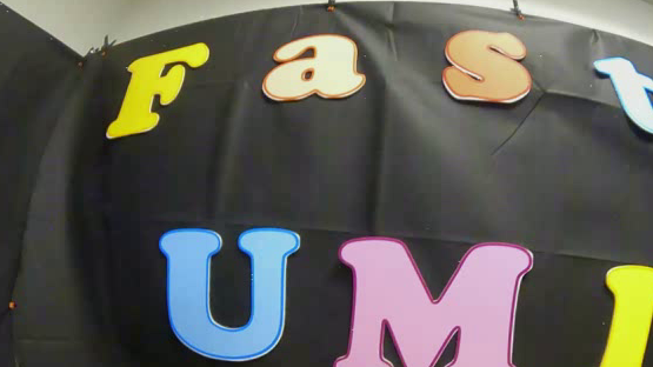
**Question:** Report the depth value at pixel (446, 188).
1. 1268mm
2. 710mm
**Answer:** 2

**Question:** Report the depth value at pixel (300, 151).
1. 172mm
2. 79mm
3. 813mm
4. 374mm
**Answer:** 3

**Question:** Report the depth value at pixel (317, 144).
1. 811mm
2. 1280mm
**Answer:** 1

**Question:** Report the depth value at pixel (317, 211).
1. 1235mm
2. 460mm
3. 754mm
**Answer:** 3

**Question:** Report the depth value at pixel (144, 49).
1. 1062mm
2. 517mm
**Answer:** 1

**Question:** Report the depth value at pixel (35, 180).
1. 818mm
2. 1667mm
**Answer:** 1

